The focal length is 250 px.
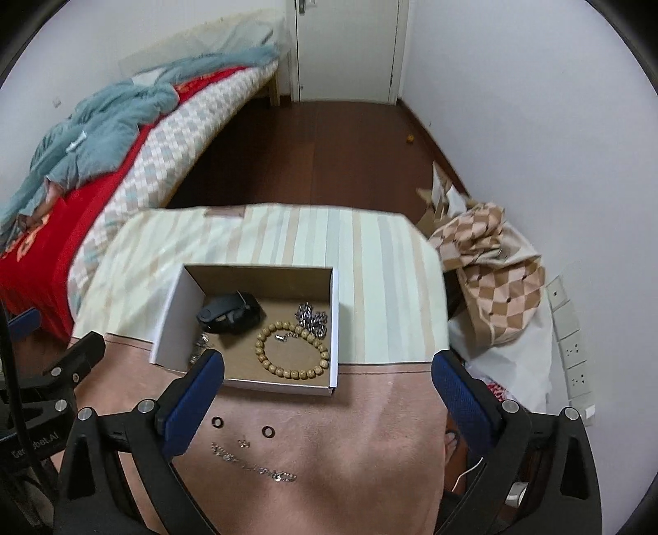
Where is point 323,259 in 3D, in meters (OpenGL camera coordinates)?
(-0.005, 0.026, -0.342)

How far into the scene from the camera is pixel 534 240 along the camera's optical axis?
0.61 m

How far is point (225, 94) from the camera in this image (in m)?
0.80

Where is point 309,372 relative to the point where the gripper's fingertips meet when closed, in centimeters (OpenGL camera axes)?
(-2.0, -6.2, -12.8)

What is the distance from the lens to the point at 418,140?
4.676 feet

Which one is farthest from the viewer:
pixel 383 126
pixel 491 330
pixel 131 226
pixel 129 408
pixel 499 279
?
pixel 383 126

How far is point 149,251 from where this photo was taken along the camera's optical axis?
0.35 m

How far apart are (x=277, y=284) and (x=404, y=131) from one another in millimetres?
1707

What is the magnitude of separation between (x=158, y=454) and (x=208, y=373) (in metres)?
0.04

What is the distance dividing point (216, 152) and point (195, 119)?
784 millimetres

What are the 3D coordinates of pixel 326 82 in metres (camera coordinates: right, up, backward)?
(-0.004, 1.653, -1.665)

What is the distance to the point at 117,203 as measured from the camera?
0.40 m

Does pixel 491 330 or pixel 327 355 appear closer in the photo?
pixel 327 355

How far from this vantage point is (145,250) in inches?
13.81

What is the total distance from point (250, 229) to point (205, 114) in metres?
0.67

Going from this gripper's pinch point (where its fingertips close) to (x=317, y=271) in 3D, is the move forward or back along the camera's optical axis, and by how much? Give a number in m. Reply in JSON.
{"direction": "forward", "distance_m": 0.128}

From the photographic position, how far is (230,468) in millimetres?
200

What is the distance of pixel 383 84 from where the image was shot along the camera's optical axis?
1.65 m

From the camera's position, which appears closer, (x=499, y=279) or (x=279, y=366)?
(x=279, y=366)

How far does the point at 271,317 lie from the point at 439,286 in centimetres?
22.0

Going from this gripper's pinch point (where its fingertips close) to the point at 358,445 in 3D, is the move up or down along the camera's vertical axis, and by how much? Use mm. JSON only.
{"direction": "down", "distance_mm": 135}

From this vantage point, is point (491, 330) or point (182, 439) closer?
point (182, 439)

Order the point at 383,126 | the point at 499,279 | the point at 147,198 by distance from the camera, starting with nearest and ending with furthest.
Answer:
1. the point at 147,198
2. the point at 499,279
3. the point at 383,126

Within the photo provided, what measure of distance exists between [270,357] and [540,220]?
32.78 inches

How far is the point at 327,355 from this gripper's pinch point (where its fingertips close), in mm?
146

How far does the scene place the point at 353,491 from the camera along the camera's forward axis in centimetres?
19.1

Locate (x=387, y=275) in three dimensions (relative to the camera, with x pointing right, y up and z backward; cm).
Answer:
(7.9, 0.5, -32.7)
